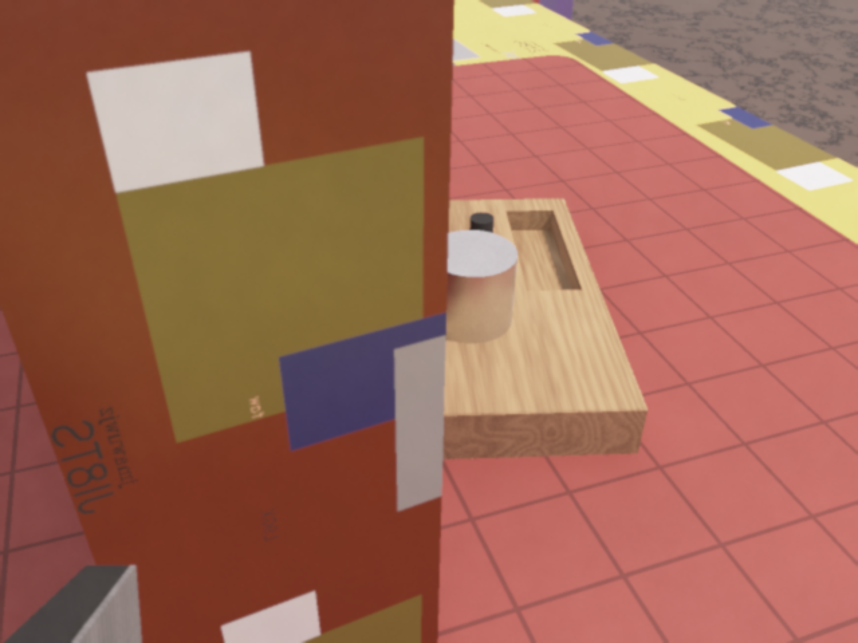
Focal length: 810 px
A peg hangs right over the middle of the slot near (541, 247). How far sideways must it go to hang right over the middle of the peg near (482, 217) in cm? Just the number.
2.6

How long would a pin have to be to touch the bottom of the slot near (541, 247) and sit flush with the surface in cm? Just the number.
0.9

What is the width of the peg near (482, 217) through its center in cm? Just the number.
0.9

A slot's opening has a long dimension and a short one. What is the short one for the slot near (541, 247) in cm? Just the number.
2.0

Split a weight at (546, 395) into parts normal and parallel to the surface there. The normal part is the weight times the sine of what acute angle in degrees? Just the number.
90

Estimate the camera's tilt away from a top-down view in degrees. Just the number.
54

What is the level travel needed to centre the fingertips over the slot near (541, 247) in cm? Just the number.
20.9

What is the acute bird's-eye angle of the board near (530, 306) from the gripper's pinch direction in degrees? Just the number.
87

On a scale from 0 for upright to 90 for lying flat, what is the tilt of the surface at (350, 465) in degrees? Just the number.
0

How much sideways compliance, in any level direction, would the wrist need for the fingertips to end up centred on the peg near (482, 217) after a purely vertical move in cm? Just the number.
19.7

